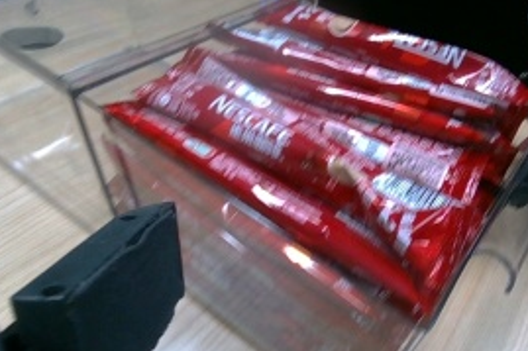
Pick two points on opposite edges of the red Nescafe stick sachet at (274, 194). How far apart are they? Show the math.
Actual size: about 1.3 cm
Edges: (262, 213), (282, 184)
Apparent size = sqrt((282 - 262)^2 + (213 - 184)^2) = 35 px
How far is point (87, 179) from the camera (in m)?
0.19
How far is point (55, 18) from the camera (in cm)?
31.3
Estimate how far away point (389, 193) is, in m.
0.16
